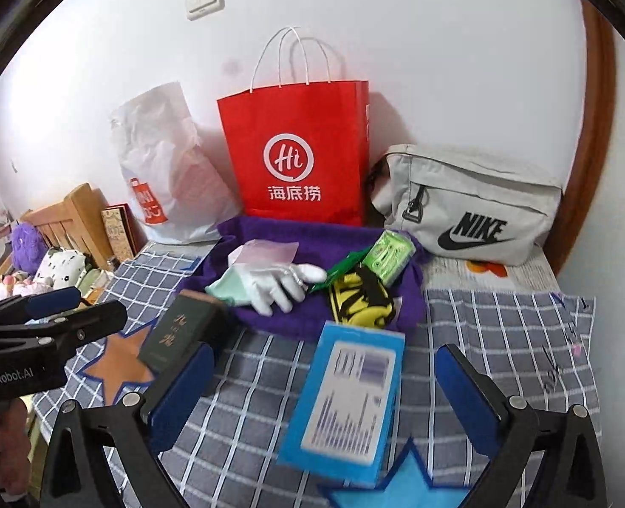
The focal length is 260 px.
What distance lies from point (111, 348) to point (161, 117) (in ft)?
1.284

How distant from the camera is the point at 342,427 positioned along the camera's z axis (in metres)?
0.189

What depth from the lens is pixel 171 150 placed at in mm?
368

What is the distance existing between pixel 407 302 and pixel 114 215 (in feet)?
3.121

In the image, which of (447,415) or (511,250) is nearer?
(447,415)

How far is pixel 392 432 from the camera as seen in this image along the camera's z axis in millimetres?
221

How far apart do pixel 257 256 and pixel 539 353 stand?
1.456 ft

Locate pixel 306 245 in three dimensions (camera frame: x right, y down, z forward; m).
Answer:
(-0.010, -0.014, 0.467)

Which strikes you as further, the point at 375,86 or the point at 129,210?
the point at 129,210

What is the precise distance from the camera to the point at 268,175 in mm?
435

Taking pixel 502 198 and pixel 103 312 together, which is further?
pixel 502 198

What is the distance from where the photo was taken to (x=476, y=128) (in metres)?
0.387

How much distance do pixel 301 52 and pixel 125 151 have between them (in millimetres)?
365

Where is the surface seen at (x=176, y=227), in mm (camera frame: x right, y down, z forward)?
(-268, -55, 464)

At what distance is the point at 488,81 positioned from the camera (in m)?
0.320

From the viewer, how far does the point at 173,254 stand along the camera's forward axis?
495 millimetres

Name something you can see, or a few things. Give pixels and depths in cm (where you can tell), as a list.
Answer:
- dark green box (177, 335): 27.4 cm
- white glove (277, 286): 35.1 cm
- white Miniso plastic bag (162, 167): 37.7 cm
- purple cloth (277, 316)
- red paper bag (298, 154): 39.6 cm
- yellow-black sock (362, 303): 32.8 cm

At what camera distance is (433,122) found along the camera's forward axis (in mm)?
410
